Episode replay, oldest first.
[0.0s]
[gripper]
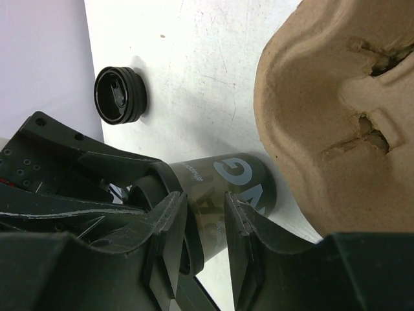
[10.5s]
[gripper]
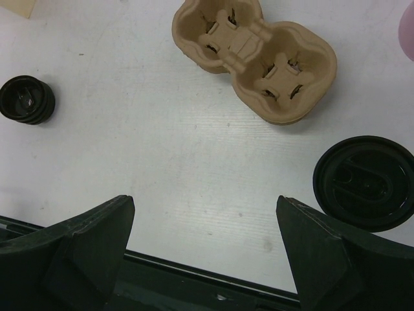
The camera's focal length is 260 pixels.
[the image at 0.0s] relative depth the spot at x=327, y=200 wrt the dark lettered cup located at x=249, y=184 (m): -0.091
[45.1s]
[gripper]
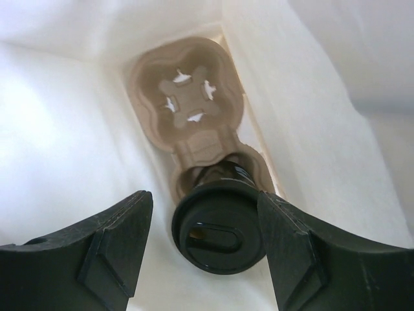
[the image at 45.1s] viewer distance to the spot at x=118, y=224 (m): 0.094
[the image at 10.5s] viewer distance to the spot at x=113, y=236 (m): 0.112
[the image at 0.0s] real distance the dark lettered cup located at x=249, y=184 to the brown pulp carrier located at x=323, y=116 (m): 0.089
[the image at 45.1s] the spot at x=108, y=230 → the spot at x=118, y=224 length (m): 0.009
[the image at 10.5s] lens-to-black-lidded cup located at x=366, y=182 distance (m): 0.221
